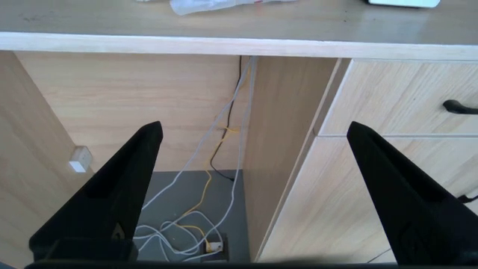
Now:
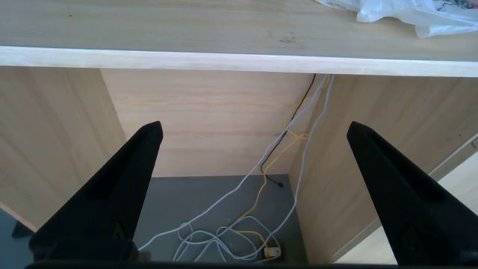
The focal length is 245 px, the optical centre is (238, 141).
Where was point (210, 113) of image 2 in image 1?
[145, 107]
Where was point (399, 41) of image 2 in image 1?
[165, 17]
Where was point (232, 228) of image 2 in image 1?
[177, 223]
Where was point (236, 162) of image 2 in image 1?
[185, 157]
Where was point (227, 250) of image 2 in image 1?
[168, 245]
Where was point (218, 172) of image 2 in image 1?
[170, 167]
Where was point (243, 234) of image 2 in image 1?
[186, 229]
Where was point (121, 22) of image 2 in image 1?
out of view
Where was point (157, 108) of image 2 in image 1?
[91, 103]
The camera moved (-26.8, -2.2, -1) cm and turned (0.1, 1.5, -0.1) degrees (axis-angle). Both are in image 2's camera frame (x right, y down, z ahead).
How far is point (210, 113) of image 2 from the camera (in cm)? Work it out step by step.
Same point in image 1: (145, 107)
Lens distortion: small
With the camera's turn undone = (145, 107) rotated by (-0.1, -1.5, 0.1) degrees = (138, 107)
Shift in x = 138 − 210 = -72 px
Pixels from centre = 138 − 238 = -100 px
Depth = (focal length × move right − pixels from centre × move ahead) / shift = (245 × (-26.8) − (-100) × (-1)) / (-72) = (-6566 − 100) / (-72) = -6666 / (-72) = 92.6 cm
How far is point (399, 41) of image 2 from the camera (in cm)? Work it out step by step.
Same point in image 1: (165, 17)
Lens distortion: small
With the camera's turn undone = (165, 17) rotated by (-0.1, -1.5, 0.1) degrees = (158, 16)
Shift in x = 158 − 399 = -241 px
Pixels from centre = 158 − 238 = -80 px
Depth = (focal length × move right − pixels from centre × move ahead) / shift = (245 × (-26.8) − (-80) × (-1)) / (-241) = (-6566 − 80) / (-241) = -6646 / (-241) = 27.6 cm
